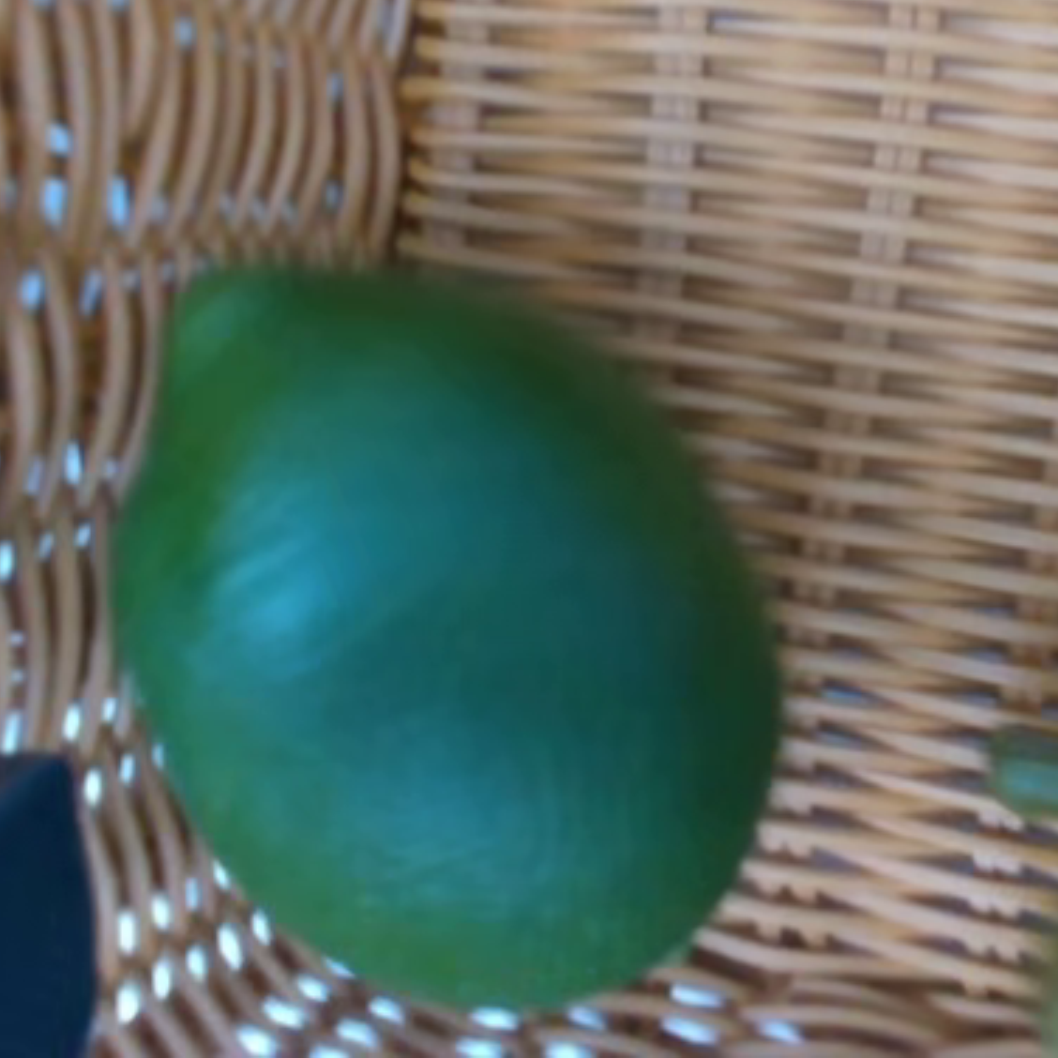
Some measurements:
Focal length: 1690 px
[request] Who is nearer to the camera, the green fruit seen at 445,642 or the orange-tan basket? Return JSON.
[reply] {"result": "green fruit"}
[request] Tell me the width of the green fruit seen at 445,642 in the real world. [cm] Return JSON.
[reply] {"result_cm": 6.4}
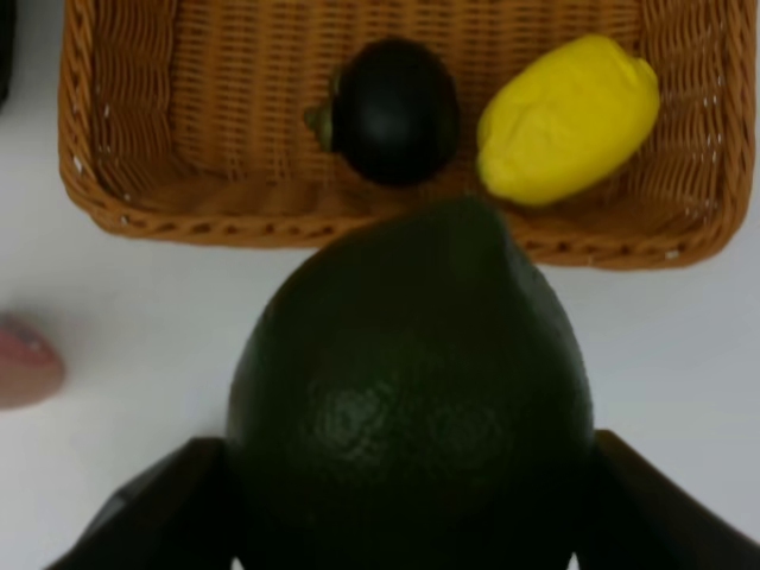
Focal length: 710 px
[request] Who is nearer to the camera, the orange-tan basket or the lemon seen at 578,112? Return JSON.
[reply] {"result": "lemon"}
